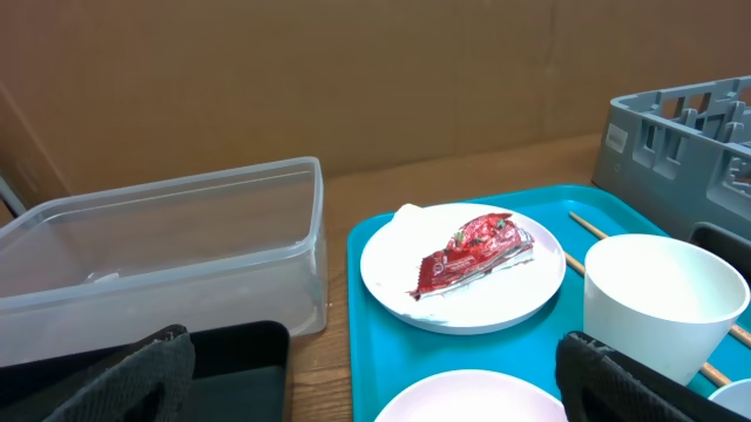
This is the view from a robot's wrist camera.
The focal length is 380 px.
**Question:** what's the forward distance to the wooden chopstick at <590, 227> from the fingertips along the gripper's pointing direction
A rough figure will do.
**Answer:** 276 millimetres.

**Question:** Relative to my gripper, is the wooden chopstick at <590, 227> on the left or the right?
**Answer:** Right.

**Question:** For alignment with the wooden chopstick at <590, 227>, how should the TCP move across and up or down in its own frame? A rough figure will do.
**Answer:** Right by 223 millimetres / down by 116 millimetres.

